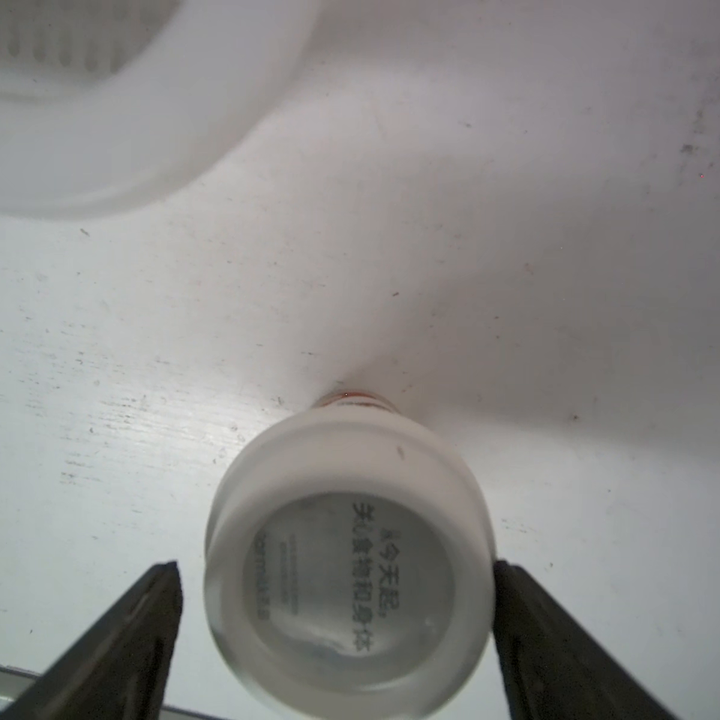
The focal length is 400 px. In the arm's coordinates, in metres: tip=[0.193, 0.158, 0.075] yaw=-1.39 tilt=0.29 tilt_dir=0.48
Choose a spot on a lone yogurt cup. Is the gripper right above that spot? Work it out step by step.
Lone yogurt cup: at (348, 554)
Where the gripper would land: (327, 587)
Offset right in the image ≈ 0.004 m
Offset up in the image ≈ 0.012 m
Image right, in the arm's axes = (cos(yaw), sin(yaw)) = (cos(-1.39), sin(-1.39)) = (0.180, -0.984)
Image up, in the arm's axes = (-sin(yaw), cos(yaw)) = (0.984, 0.180)
Move = offset right × image right + offset up × image up = 0.004 × (0.180, -0.984) + 0.012 × (0.984, 0.180) = (0.013, -0.002) m
Goal = tip + move = (0.193, 0.158) + (0.013, -0.002) = (0.206, 0.156) m
Distance to move = √(0.013² + (-0.002)²) = 0.013 m
Lined up (within 0.02 m)? 0.013 < 0.02, so yes
